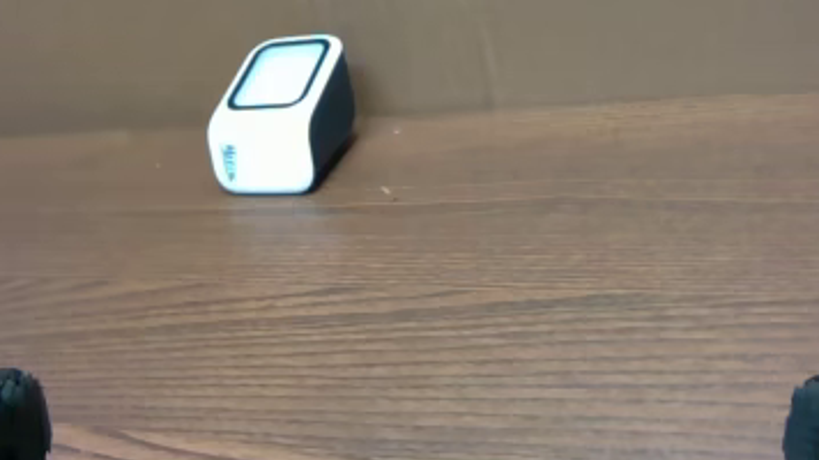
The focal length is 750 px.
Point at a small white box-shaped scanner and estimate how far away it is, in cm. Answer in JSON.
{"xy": [284, 118], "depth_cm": 56.4}
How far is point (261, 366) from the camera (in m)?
0.400
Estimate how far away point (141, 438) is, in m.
0.367
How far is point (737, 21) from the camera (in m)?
0.574
